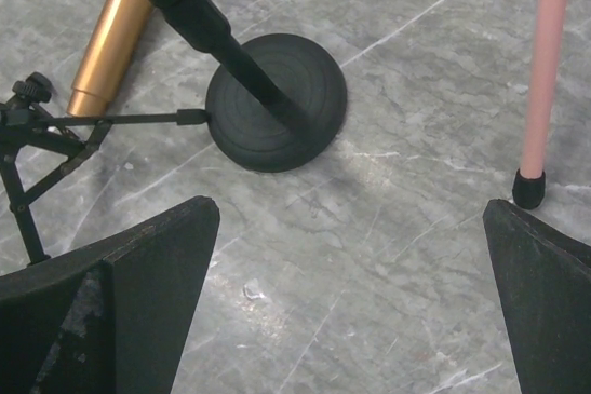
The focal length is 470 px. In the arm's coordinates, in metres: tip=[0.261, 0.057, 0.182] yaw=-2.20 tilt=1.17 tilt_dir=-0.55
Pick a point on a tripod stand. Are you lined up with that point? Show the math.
Tripod stand: at (14, 125)
Going straight down, the gripper lands at: (405, 254)
Gap right in the picture ≈ -0.239 m
Gap up in the picture ≈ 0.075 m
Picture right, in the arm's axes = (cos(yaw), sin(yaw)) = (cos(-2.20), sin(-2.20)) = (-0.589, -0.808)
Picture up, in the arm's axes = (-sin(yaw), cos(yaw)) = (0.808, -0.589)
Move = gap right × picture right + gap up × picture up = -0.239 × (-0.589, -0.808) + 0.075 × (0.808, -0.589) = (0.201, 0.149) m
Goal = tip + move = (0.261, 0.057) + (0.201, 0.149) = (0.462, 0.206) m
Length of the move = √(0.201² + 0.149²) = 0.250 m
Lined up (within 0.02 m)? 0.250 ≥ 0.02, so no
